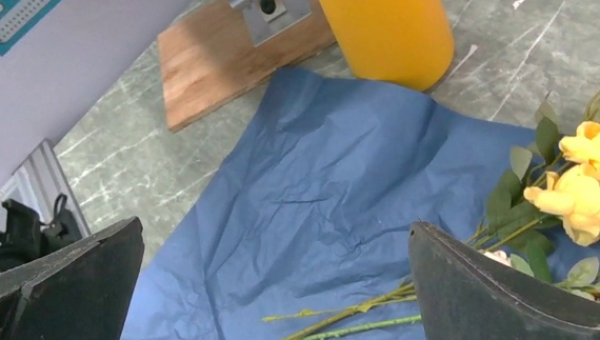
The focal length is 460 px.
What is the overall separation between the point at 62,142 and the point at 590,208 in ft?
2.688

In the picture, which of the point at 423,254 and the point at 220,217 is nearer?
the point at 423,254

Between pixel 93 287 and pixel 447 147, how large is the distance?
1.456 ft

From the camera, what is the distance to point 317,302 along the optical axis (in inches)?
19.42

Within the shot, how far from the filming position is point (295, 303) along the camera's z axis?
50.3cm

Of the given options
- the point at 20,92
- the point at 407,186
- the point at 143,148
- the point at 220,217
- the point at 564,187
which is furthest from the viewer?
the point at 20,92

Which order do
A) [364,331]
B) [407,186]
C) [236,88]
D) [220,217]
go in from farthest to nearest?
[236,88]
[220,217]
[407,186]
[364,331]

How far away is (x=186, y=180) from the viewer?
2.141 ft

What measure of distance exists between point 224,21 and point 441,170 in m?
0.445

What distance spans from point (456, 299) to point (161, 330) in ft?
1.727

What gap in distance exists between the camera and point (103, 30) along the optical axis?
0.792 metres

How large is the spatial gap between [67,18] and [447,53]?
611 millimetres

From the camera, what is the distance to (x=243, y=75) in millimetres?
672

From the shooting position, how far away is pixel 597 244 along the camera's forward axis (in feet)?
1.314

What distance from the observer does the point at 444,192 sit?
481 millimetres

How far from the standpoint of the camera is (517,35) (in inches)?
20.50

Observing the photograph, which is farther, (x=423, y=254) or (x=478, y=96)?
(x=478, y=96)

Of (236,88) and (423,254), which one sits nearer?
(423,254)

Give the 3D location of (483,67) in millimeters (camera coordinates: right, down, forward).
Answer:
(208, -116, 522)

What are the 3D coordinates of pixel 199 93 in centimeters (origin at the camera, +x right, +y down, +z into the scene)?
(-15.5, -11.8, 69.9)

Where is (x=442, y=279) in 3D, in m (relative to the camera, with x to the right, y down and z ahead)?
(0.036, 0.028, 0.116)

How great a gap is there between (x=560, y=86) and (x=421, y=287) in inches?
16.90

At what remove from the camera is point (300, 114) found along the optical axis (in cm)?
56.7
